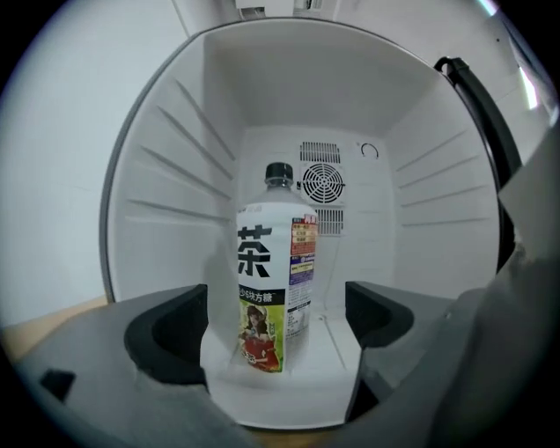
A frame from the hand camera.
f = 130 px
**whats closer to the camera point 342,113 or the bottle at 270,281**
The bottle at 270,281.

